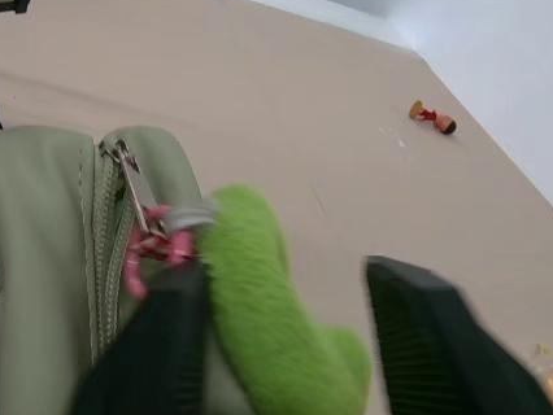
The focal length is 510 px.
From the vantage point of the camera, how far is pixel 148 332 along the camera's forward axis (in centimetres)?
7.4

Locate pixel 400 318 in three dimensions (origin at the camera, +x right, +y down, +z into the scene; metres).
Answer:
(0.020, 0.018, 0.086)

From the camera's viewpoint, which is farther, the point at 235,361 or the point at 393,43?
the point at 393,43

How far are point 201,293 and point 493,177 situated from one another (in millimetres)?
631

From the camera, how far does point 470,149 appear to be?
680 mm

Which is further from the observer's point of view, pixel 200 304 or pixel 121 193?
pixel 121 193

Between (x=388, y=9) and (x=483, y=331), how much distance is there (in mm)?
957

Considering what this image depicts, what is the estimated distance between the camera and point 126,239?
0.11 meters

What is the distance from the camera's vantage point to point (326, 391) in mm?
89

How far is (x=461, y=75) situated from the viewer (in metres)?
0.80

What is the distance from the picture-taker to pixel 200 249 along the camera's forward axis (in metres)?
0.10

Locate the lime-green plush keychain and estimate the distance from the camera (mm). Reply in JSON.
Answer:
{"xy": [278, 322], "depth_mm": 93}

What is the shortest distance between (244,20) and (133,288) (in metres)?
0.61

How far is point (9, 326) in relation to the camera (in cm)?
8.9

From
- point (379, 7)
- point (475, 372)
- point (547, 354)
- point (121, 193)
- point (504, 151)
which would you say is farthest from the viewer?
point (379, 7)

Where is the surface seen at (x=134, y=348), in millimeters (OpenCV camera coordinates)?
(-20, 20, 70)

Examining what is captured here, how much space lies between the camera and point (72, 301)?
0.315 ft
